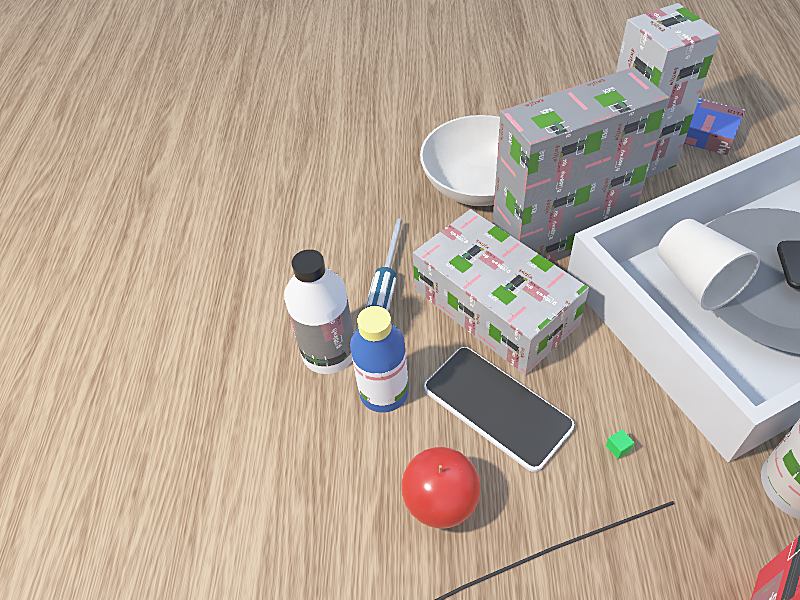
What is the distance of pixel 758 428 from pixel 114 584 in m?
0.586

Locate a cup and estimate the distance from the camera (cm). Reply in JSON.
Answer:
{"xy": [705, 260], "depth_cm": 70.5}

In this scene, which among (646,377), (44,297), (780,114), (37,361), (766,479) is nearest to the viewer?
(766,479)

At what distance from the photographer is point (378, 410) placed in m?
0.711

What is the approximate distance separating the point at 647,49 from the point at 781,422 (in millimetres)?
420

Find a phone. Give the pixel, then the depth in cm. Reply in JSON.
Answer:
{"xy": [500, 408], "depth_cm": 69.9}

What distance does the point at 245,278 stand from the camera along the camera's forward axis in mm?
835

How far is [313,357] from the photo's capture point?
2.374ft

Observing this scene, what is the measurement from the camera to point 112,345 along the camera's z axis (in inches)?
30.87

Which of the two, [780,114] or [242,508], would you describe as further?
[780,114]

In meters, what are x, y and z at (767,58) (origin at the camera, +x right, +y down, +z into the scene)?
(0.550, -0.362, 1.047)

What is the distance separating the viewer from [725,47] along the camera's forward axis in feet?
3.509

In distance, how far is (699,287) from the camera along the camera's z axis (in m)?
0.708

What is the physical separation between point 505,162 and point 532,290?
0.447 feet

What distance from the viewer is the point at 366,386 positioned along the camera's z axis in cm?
68.0

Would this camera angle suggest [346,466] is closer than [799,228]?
Yes

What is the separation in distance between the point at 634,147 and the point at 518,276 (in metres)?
0.181

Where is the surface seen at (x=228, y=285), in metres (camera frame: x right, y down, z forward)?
(-0.203, -0.017, 0.829)

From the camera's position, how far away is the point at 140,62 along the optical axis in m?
1.131
